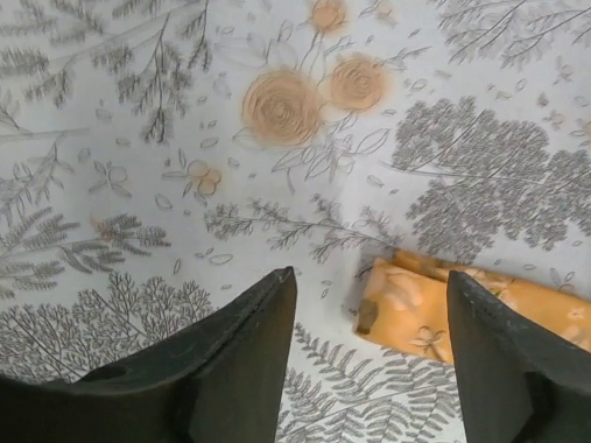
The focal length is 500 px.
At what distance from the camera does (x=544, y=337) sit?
0.088 meters

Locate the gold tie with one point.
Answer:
[569,323]

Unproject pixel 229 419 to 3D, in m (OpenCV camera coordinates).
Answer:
(-0.010, 0.032, 0.083)

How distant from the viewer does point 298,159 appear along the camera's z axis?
0.258 m

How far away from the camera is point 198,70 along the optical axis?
0.839ft

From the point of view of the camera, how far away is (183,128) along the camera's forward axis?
256mm

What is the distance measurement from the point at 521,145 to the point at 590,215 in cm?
5.9

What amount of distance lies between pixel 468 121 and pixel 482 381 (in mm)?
200

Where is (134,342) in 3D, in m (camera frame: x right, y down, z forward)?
(-0.076, 0.058, 0.256)

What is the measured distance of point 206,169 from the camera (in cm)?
25.6

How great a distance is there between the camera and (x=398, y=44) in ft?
0.853

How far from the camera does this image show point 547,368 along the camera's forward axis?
7.1 centimetres

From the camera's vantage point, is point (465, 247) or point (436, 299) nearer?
point (436, 299)

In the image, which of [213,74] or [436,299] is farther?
[213,74]

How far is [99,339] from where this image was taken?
255 millimetres

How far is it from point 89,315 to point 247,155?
4.19 inches

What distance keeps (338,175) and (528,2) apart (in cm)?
14.7
